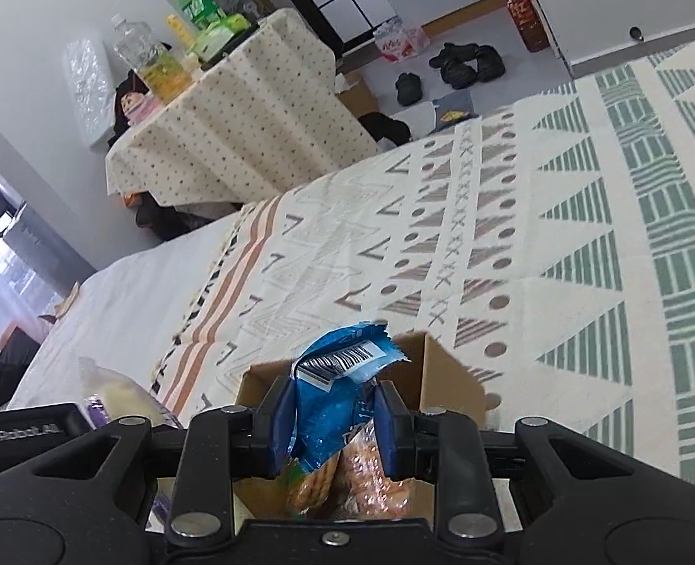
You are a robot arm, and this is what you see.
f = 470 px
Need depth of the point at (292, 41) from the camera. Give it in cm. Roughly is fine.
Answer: roughly 94 cm
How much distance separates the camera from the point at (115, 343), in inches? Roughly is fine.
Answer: roughly 32 in
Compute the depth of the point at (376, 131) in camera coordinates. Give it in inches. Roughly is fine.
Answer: roughly 65 in
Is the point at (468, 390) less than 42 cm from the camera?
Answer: yes
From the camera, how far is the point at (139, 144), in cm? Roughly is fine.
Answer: roughly 87 cm
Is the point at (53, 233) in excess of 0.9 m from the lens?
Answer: yes
